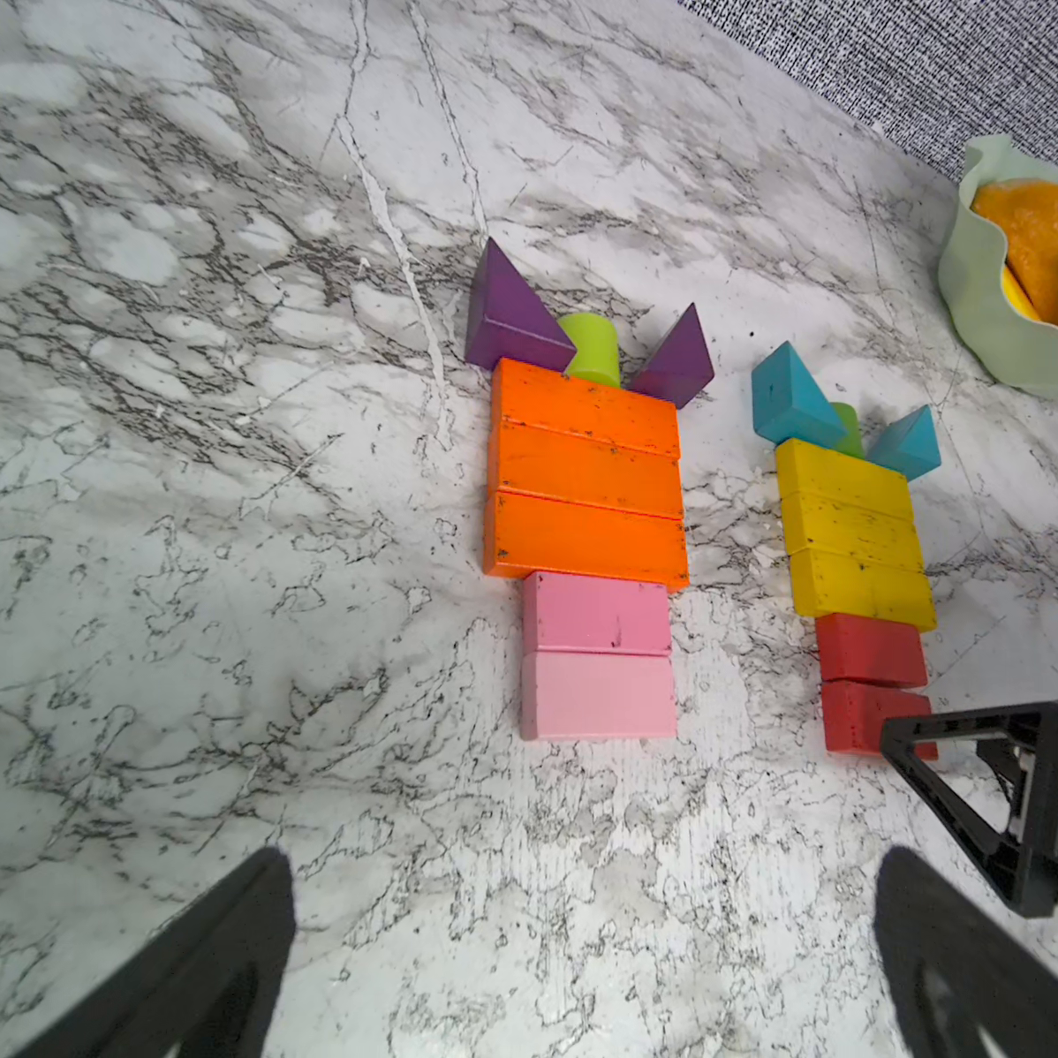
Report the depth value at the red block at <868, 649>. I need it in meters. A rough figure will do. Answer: 0.29 meters from the camera.
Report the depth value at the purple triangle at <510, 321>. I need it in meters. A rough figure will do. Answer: 0.24 meters from the camera.
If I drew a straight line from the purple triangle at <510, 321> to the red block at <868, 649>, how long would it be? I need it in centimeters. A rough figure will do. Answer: That's roughly 22 centimeters.
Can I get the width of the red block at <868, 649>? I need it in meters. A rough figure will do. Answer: Close to 0.03 meters.
